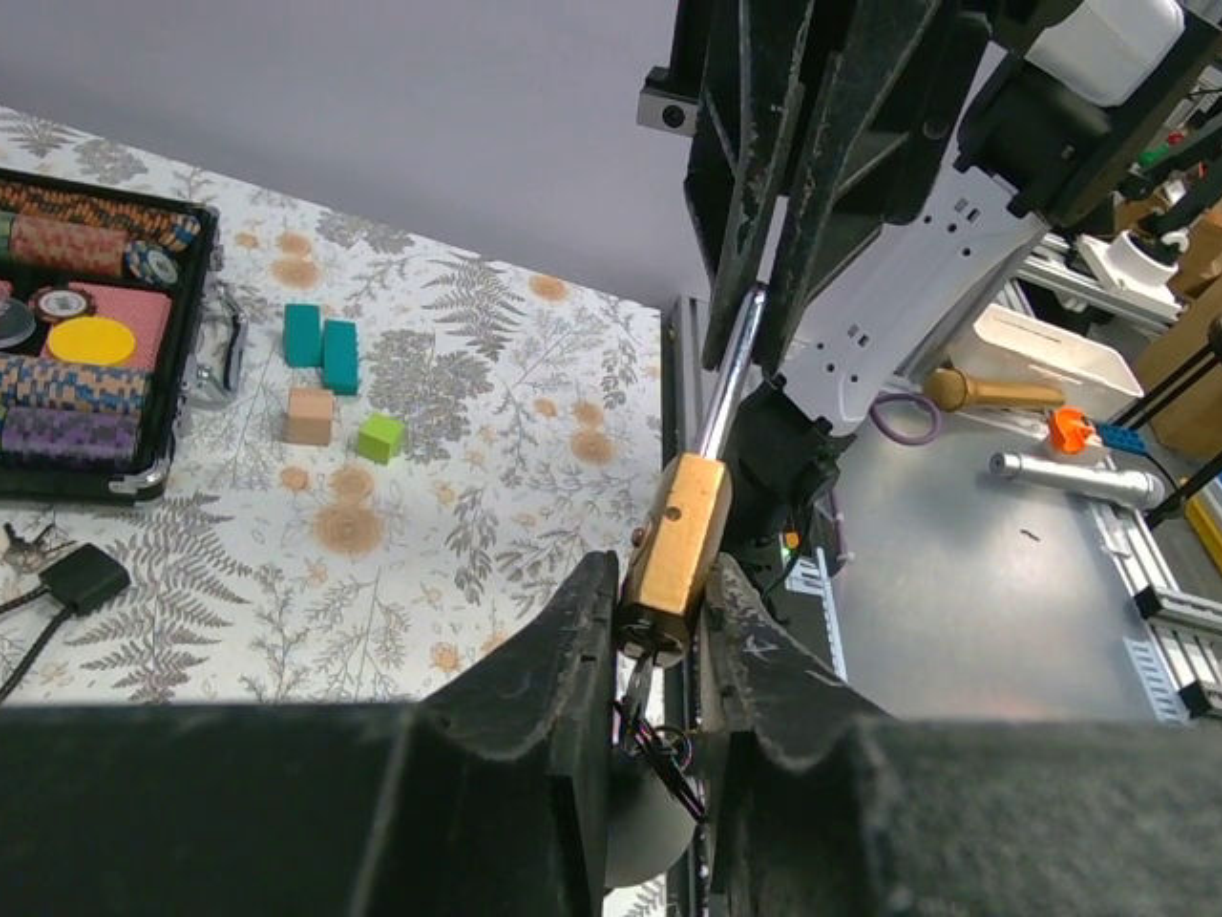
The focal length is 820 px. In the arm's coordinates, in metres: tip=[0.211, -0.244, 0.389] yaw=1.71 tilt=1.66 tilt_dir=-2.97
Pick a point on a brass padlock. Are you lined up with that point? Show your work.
Brass padlock: at (678, 545)
Going straight down, the gripper lands at: (656, 570)
Error right in the image ≈ -0.005 m (measured in the arm's xy plane; from this camera angle, the point appears right of the landing spot)
Error up in the image ≈ -0.013 m (measured in the arm's xy plane; from this camera angle, the point appears above the landing spot)
Image right, in the arm's axes = (cos(yaw), sin(yaw)) = (cos(1.71), sin(1.71)) = (-0.139, 0.990)
Image up, in the arm's axes = (-sin(yaw), cos(yaw)) = (-0.990, -0.139)
Move = error right × image right + error up × image up = -0.005 × (-0.139, 0.990) + (-0.013) × (-0.990, -0.139) = (0.014, -0.003) m
Target = tip + move = (0.211, -0.244) + (0.014, -0.003) = (0.225, -0.247) m
Distance to move = √(0.014² + (-0.003)²) = 0.014 m
Lined up (within 0.02 m)? 0.014 < 0.02, so yes
